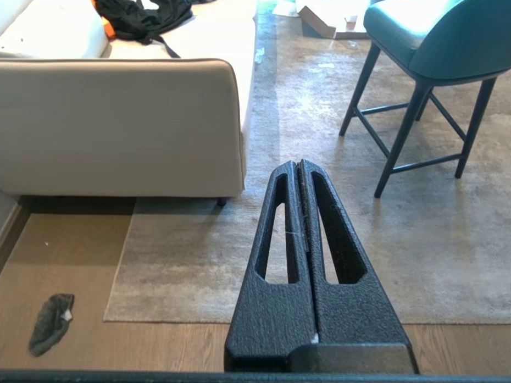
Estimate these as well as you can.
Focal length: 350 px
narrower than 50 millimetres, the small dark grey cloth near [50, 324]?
no
